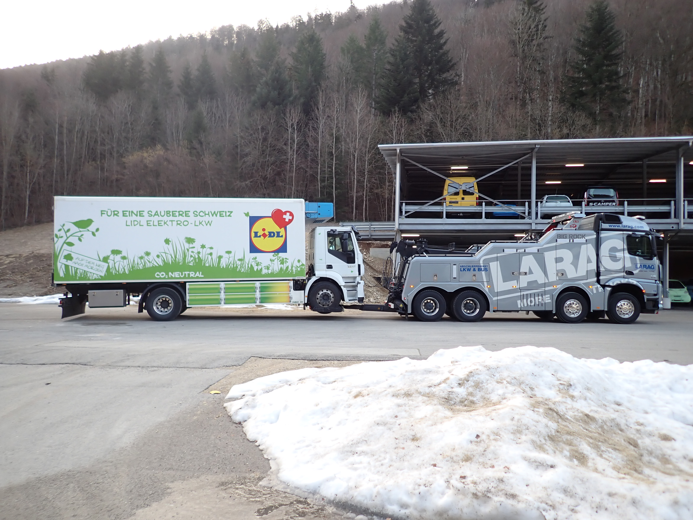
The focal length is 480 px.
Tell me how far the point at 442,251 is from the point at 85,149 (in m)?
54.3

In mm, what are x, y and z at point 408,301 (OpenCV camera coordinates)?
(1995, 1350, 15547)

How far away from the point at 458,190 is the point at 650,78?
118ft

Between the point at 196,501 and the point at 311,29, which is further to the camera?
the point at 311,29

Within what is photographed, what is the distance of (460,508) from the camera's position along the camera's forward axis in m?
3.11

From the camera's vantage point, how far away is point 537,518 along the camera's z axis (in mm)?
2963

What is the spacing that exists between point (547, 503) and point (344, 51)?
203ft

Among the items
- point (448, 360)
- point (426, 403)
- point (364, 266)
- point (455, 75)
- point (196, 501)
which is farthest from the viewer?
point (455, 75)

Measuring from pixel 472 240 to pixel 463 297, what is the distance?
11.9m

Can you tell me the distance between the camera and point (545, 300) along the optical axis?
15250 mm

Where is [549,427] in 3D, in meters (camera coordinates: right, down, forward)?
(1.66, 1.37, 3.94)

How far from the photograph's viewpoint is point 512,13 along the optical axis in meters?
52.3

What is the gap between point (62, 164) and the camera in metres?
55.8

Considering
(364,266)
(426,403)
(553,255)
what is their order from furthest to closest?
1. (364,266)
2. (553,255)
3. (426,403)

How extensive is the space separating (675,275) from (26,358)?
3744 centimetres

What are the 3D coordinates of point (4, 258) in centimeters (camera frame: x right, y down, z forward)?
(-2138, -10, 3003)

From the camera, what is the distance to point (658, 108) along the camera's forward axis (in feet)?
152

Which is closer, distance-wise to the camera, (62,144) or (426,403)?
(426,403)

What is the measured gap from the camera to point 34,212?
50.7m

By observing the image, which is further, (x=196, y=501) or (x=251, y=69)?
(x=251, y=69)

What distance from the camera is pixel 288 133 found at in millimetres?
49625

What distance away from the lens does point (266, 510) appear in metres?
3.39

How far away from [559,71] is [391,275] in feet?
138
